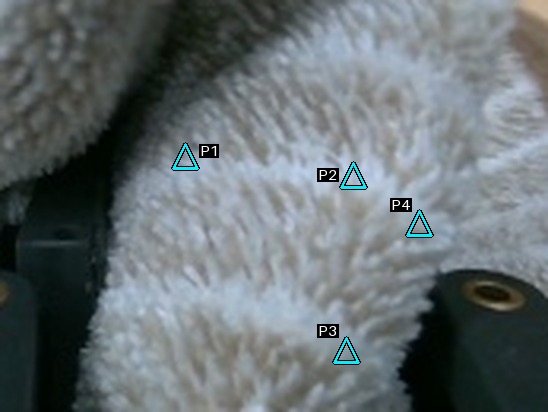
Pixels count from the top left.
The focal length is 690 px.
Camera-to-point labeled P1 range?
2.9 inches

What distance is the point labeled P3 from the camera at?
2.6 inches

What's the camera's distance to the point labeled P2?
2.8 inches

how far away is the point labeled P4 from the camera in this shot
2.9 inches

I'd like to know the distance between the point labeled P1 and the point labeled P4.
1.0 inches

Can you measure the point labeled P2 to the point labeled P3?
0.7 inches

